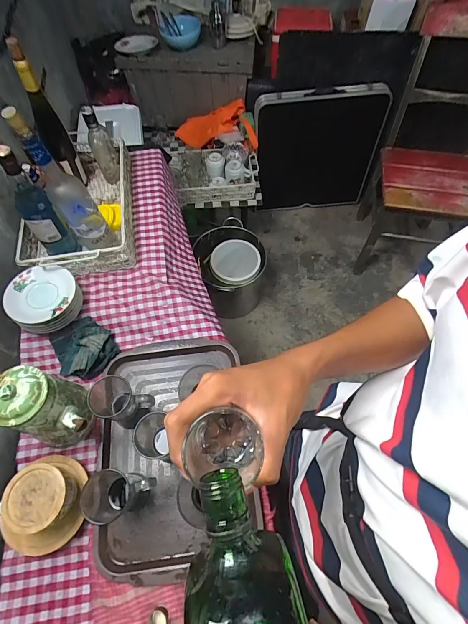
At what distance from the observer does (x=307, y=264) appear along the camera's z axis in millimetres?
1768

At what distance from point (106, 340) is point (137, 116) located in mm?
1018

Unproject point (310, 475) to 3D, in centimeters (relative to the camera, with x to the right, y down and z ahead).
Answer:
(10.6, 22.6, 44.4)

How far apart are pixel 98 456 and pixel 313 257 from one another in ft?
4.786

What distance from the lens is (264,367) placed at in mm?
280

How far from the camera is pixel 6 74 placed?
0.852 m

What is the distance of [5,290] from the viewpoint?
2.366ft

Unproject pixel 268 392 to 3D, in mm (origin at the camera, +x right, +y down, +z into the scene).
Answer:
(28, 65, 259)

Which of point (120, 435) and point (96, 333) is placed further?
point (96, 333)

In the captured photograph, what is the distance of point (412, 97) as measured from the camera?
1.403 meters

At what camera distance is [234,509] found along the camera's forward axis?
0.191 metres

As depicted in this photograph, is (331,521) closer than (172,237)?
Yes

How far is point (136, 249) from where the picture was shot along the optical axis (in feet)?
2.769

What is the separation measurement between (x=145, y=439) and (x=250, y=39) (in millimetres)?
1513

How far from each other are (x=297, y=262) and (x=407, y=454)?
1.572 metres

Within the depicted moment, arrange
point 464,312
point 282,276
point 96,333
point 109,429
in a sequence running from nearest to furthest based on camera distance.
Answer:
point 464,312, point 109,429, point 96,333, point 282,276

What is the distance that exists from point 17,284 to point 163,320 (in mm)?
332

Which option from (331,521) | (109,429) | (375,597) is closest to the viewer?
(375,597)

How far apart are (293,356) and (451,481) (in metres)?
0.142

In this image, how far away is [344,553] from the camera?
1.207 ft

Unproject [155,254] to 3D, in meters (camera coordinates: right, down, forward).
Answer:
(-0.205, -0.151, 0.840)

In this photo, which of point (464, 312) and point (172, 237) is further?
point (172, 237)

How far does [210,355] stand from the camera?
0.746 m
